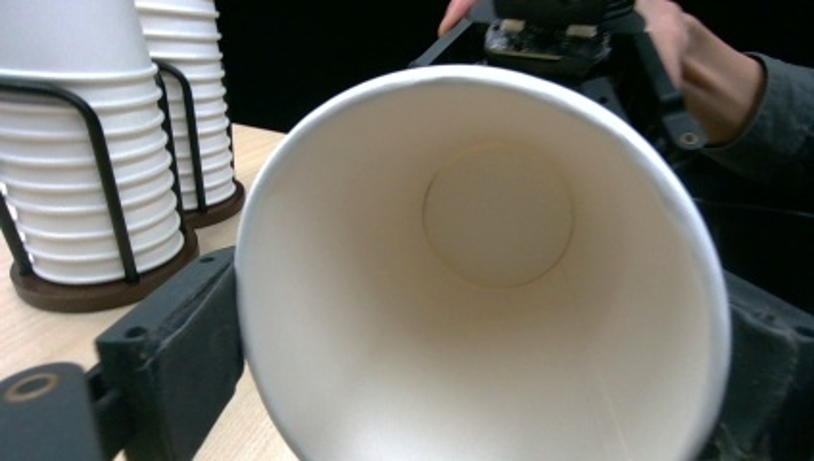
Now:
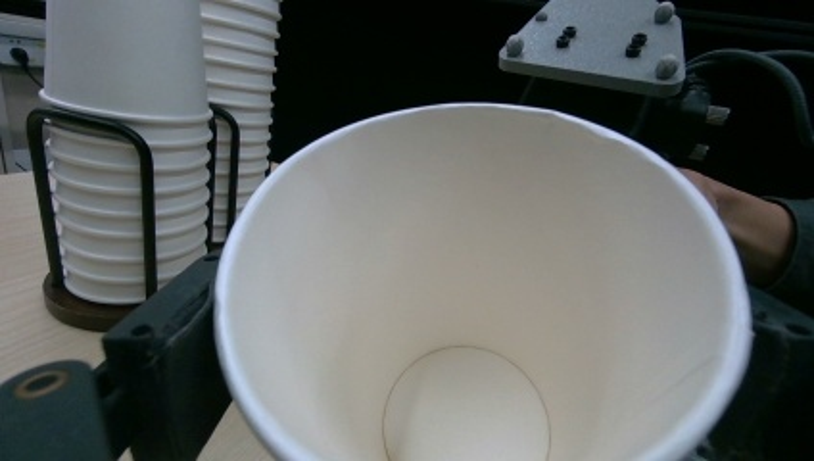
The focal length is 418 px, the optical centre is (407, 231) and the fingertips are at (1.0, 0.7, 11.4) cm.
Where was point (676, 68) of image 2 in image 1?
out of view
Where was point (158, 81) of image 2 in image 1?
[88, 34]
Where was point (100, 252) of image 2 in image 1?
[64, 231]
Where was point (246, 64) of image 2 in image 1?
[185, 10]
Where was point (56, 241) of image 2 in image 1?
[13, 226]
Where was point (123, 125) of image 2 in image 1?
[60, 88]
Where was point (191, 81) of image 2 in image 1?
[125, 32]
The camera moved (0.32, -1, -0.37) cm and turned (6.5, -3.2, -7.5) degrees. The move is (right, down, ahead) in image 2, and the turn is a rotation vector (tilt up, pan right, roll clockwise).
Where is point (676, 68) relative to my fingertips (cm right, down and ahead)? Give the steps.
Match in image 1: out of view, so can't triangulate
Estimated depth ~ 12.4 cm
Right of the camera = (x - centre x) * depth / focal length = (676 - 407) * 12.4 / 418 = 8.0 cm
Down from the camera = (y - centre y) * depth / focal length = (68 - 231) * 12.4 / 418 = -4.8 cm
From the fingertips = (right, down, depth) - fingertips = (8.0, -4.8, 12.4) - (1.0, 0.7, 11.4) = (7.0, -5.5, 1.0) cm
Is that point where the fingertips would close? no
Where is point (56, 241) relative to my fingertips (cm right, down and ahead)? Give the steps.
Match in image 1: (13, 226)
Lens distortion: small
Corrected for the turn = (13, 226) rotated by (-6.5, 3.2, 7.5) degrees = (56, 225)
Shift in y = 225 - 241 = -16 px
Pixels from centre = 225 - 231 = -6 px
Depth = (focal length * move down - pixels from centre * move ahead) / shift = (418 * (-1) - (-6) * (-0.37)) / (-16) = (-418 - 2.22) / (-16) = -420.22 / (-16) = 26.3 cm
Right of the camera ~ -22.3 cm
Down from the camera ~ 0.6 cm
From the fingertips = (right, down, depth) - fingertips = (-22.3, 0.6, 26.3) - (1.0, 0.7, 11.4) = (-23.3, -0.1, 14.9) cm
Is that point where the fingertips would close? no
